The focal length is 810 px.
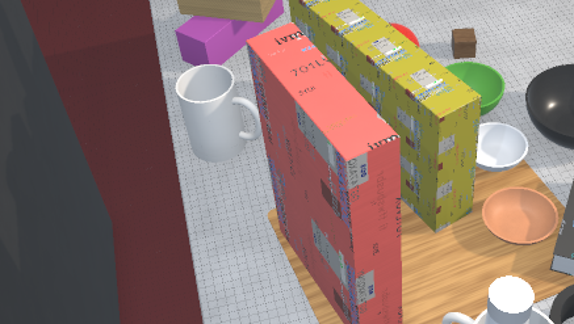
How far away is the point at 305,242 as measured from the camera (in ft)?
2.953

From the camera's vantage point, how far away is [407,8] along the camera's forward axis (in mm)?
1289

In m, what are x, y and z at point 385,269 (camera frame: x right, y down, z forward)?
(0.096, 0.105, 0.789)

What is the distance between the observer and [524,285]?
21.65 inches

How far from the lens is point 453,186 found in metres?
0.925

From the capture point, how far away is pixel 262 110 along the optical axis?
2.753 feet

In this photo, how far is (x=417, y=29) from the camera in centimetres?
124.9

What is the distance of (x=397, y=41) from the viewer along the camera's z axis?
0.926 metres

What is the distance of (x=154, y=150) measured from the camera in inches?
87.27

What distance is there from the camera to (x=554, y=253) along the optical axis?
89.0 cm
